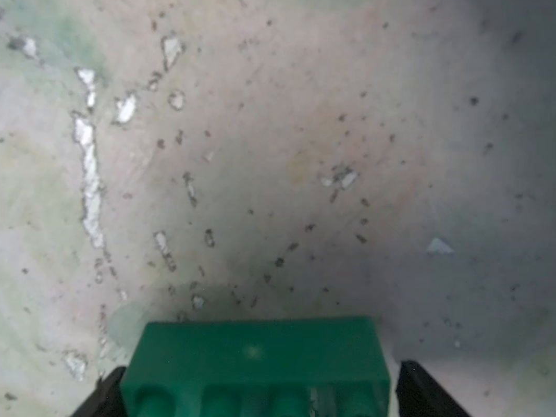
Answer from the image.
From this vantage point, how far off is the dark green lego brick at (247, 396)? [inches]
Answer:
about 3.2 inches
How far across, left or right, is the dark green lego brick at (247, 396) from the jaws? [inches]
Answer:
left by 0.1 inches
